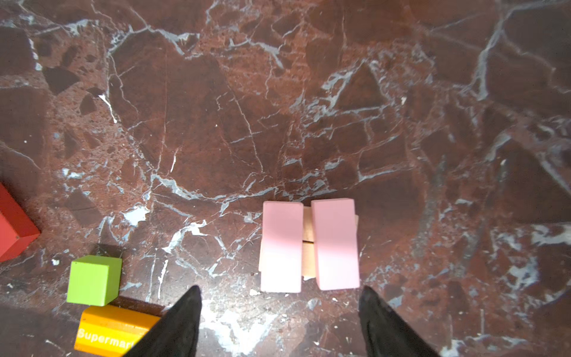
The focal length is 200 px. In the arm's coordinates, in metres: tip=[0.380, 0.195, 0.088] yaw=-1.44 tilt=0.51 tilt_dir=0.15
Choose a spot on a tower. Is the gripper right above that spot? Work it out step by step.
Tower: at (335, 244)
Where the gripper would land: (277, 257)
Error right in the image ≈ 0.042 m
Error up in the image ≈ 0.009 m
Image right, in the arm's axes = (cos(yaw), sin(yaw)) = (cos(-1.44), sin(-1.44)) = (0.130, -0.991)
Image up, in the arm's axes = (-sin(yaw), cos(yaw)) = (0.991, 0.130)
Move = error right × image right + error up × image up = 0.042 × (0.130, -0.991) + 0.009 × (0.991, 0.130) = (0.014, -0.040) m
Target = tip + move = (0.380, 0.195) + (0.014, -0.040) = (0.394, 0.155) m
Length of the move = √(0.014² + (-0.040)²) = 0.042 m
Lined up (within 0.02 m)? 0.042 ≥ 0.02, so no
